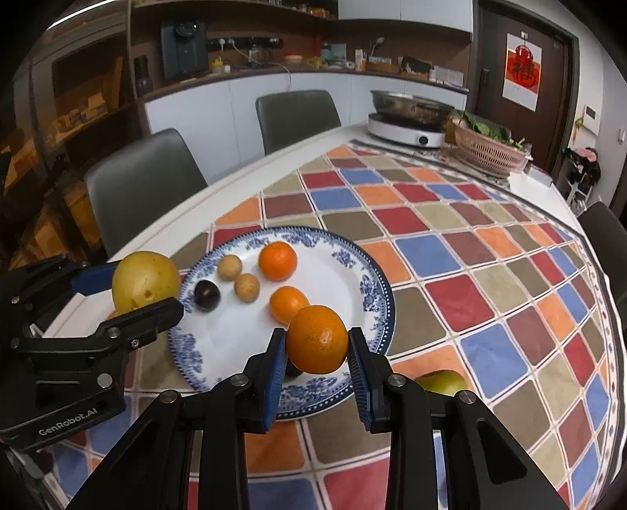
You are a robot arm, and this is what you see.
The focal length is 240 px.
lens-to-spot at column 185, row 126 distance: 70.1 cm
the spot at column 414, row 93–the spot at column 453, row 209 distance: 156.4 cm
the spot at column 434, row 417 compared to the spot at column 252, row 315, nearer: The spot at column 434, row 417
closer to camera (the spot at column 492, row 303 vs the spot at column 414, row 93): The spot at column 492, row 303
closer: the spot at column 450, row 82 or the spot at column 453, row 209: The spot at column 453, row 209
